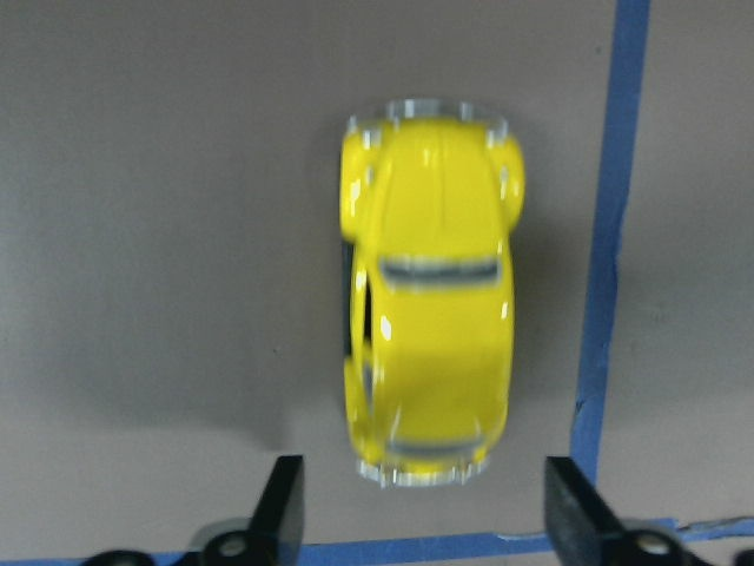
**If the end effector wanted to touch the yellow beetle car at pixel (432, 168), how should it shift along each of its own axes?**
Right 0.0 cm, up 8.8 cm and back 2.0 cm

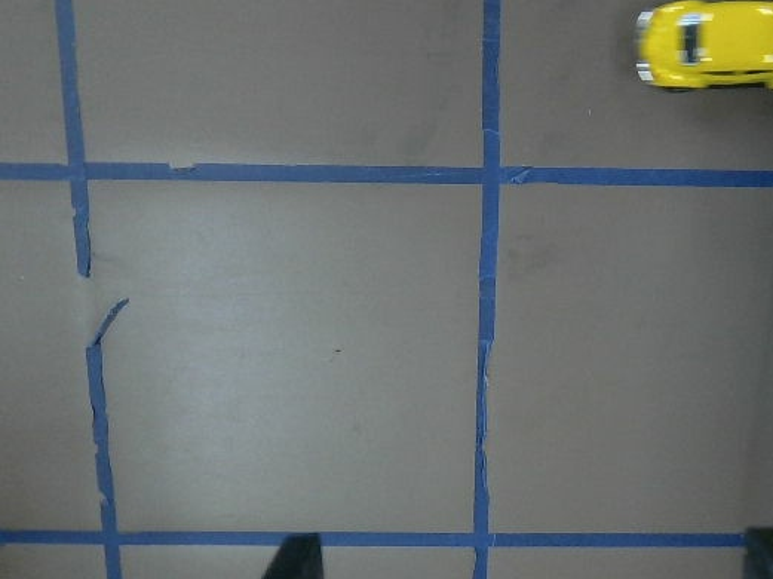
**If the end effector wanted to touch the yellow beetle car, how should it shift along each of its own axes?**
Right 10.7 cm, up 16.9 cm and forward 23.4 cm

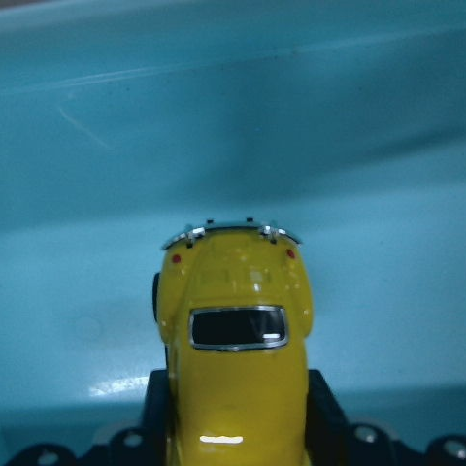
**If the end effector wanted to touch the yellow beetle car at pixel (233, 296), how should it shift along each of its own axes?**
Left 0.3 cm, up 4.3 cm and back 2.7 cm

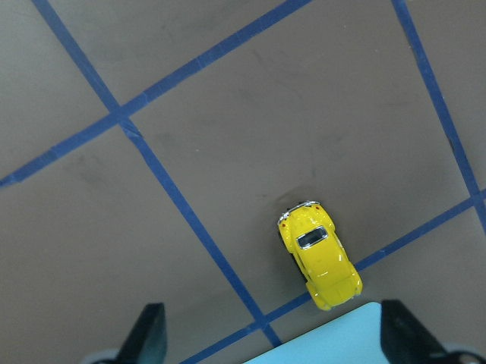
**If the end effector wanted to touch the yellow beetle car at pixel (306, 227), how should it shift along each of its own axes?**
Right 4.0 cm, up 0.4 cm and forward 13.9 cm

